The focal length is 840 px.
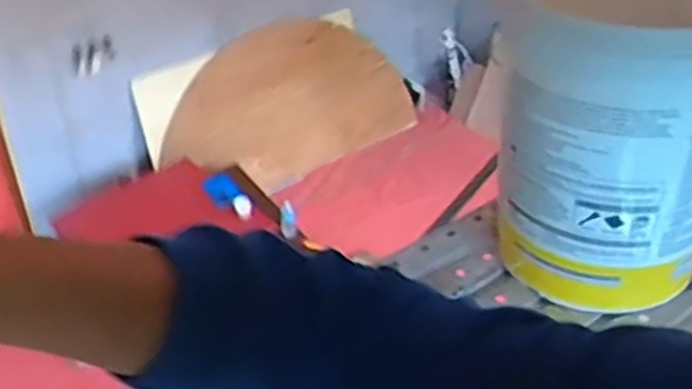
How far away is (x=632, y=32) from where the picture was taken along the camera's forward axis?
794 mm

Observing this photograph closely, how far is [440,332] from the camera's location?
1.240ft

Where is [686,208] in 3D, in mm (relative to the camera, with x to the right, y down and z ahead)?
(382, 15, 948)

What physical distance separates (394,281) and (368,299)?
0.028m

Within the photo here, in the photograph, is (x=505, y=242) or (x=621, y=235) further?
(x=505, y=242)

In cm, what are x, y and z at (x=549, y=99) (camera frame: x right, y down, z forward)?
(21.6, -10.1, 89.6)

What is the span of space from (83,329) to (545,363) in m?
0.191

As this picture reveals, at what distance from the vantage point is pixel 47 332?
31.5 centimetres

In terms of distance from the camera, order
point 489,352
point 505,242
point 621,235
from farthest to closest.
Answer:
point 505,242 > point 621,235 > point 489,352

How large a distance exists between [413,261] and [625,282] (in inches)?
10.78

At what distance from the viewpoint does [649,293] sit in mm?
1021

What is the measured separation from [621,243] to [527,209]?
0.369 feet

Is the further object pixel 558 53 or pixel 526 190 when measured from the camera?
pixel 526 190

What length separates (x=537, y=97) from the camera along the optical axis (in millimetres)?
913

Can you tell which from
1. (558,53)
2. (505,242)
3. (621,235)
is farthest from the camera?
(505,242)

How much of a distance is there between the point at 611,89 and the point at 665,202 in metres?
0.169

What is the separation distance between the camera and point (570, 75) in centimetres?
85.9

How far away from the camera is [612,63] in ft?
2.717

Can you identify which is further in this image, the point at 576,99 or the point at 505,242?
the point at 505,242

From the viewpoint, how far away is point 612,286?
1.017 meters

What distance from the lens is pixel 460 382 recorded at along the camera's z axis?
0.374 metres

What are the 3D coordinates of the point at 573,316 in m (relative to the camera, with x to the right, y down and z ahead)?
(0.283, 0.152, 1.049)

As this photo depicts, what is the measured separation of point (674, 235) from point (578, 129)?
188mm
